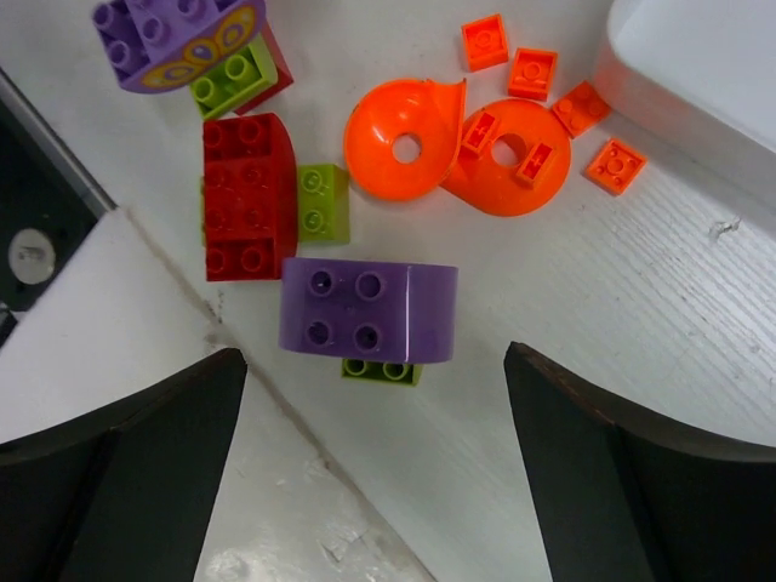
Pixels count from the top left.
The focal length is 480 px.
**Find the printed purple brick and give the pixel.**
(175, 36)

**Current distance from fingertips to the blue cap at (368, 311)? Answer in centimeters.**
not in frame

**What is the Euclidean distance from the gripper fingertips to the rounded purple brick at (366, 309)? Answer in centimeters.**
roughly 1.5cm

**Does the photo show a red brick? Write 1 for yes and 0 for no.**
1

